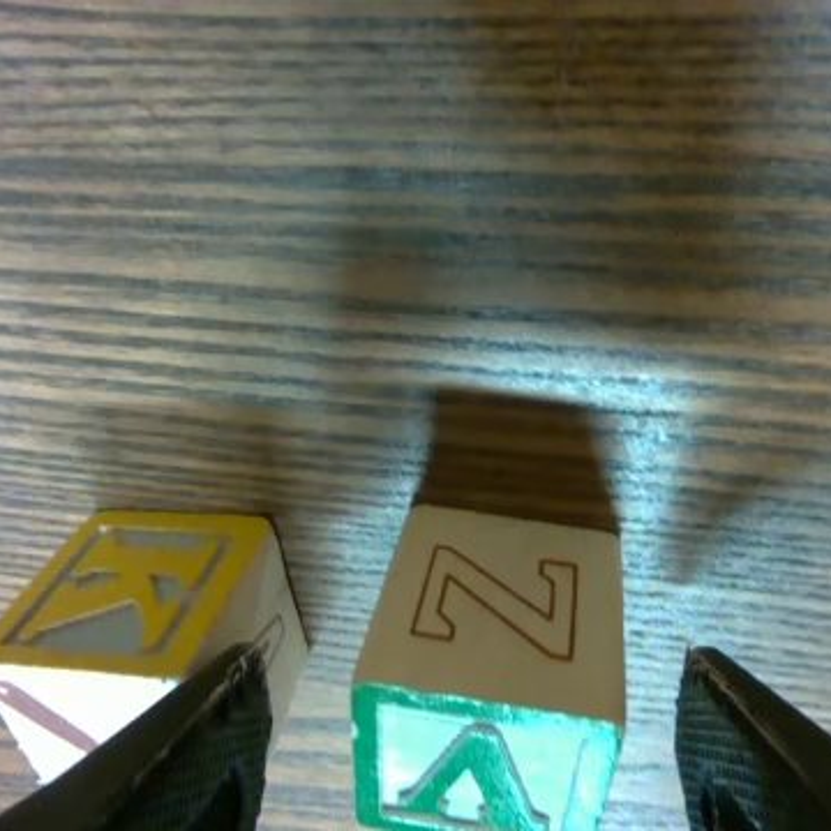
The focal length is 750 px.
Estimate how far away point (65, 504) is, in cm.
11.6
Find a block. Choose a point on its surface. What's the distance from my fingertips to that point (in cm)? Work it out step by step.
Where the fingertips would meet: at (467, 688), depth ≈ 9.5 cm
Block: at (488, 679), depth ≈ 8.1 cm
Ahead = object depth − fingertip depth = 8.1 − 9.5 = -1.4 cm
Right of the fingertips ≈ 0.2 cm
Down from the fingertips ≈ -0.6 cm
Distance = √(ahead² + right² + down²) = √((-1.4)² + 0.2² + (-0.6)²) = 1.5 cm
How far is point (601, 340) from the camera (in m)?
0.088
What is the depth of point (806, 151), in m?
0.074
